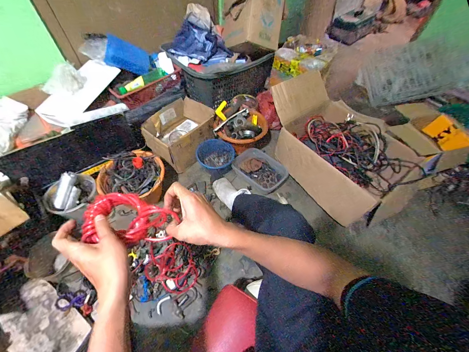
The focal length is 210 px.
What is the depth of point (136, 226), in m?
0.361
